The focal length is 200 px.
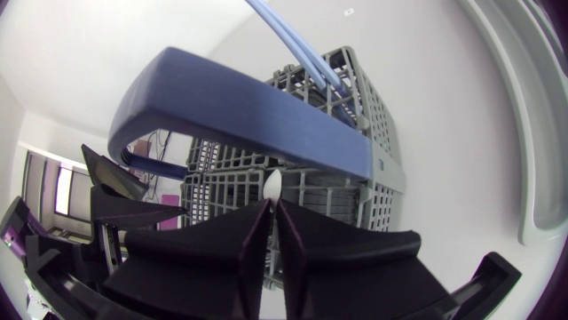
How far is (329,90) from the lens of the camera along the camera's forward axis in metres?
0.106

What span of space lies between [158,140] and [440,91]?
131.9 cm

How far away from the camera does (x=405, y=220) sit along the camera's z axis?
0.513ft

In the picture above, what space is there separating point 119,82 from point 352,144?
4.259 feet

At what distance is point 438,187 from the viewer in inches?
5.50

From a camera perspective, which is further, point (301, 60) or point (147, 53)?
point (147, 53)

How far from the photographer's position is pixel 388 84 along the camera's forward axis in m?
0.201

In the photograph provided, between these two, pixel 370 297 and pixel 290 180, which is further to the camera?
pixel 290 180

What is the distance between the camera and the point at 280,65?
36.3cm

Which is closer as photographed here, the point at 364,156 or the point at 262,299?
the point at 364,156

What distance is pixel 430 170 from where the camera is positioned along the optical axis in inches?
5.89

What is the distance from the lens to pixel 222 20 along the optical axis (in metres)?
0.580

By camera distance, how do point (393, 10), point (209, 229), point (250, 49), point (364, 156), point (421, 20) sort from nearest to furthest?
point (209, 229)
point (364, 156)
point (421, 20)
point (393, 10)
point (250, 49)

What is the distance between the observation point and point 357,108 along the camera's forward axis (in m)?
0.093

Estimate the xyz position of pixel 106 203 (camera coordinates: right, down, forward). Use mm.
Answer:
(-133, 42, 112)

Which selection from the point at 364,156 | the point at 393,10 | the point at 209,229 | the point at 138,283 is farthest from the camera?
the point at 393,10

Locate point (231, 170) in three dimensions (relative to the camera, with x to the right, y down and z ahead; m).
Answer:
(-0.035, 0.016, 0.155)

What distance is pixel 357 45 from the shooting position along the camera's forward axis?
0.245 meters

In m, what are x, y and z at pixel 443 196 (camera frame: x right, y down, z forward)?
(0.153, 0.042, 0.134)

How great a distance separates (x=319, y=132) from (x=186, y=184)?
0.672 ft

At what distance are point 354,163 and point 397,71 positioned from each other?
0.194 m

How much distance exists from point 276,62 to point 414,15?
0.271 metres

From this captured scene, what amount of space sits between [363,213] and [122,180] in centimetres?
96.5
